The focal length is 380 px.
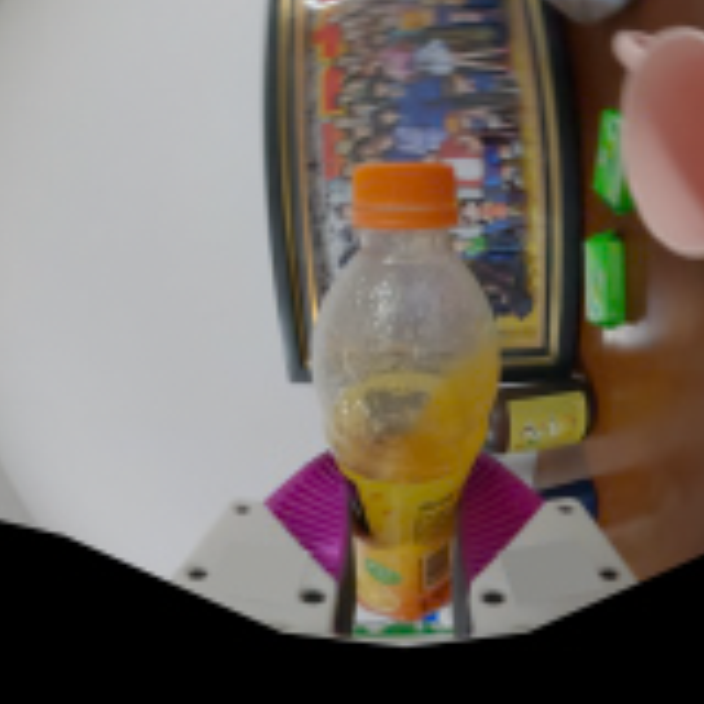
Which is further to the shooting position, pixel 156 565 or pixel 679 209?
pixel 156 565

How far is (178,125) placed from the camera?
442 millimetres

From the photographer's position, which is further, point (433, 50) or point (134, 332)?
point (134, 332)

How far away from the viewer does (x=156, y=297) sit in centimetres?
53.9

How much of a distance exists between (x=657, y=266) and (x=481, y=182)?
20.7cm

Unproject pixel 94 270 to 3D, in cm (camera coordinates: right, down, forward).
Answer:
(-45.4, -11.8, 54.2)

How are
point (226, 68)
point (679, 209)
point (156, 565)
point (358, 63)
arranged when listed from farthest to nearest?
point (156, 565), point (226, 68), point (358, 63), point (679, 209)

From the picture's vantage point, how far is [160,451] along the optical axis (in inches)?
25.44

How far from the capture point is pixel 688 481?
0.189 meters

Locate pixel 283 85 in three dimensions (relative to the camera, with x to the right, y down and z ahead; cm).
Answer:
(-9.2, -30.3, 36.5)

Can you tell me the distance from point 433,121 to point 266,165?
7.67 inches

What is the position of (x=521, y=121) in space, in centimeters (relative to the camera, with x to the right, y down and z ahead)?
(17.4, -24.1, 32.2)

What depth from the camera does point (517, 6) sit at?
266 mm

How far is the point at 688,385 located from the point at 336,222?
0.391 metres

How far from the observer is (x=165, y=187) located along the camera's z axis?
47.8cm

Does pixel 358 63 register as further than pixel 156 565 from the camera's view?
No

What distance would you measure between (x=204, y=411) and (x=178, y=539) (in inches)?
16.31

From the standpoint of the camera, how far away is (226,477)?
640 millimetres

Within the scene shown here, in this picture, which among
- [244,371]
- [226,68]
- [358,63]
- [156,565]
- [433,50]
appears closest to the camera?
[433,50]

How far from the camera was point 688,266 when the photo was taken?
18.4 cm

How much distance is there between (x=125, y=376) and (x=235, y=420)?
0.227m

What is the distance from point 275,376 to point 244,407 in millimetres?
80

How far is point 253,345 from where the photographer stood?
21.48 inches
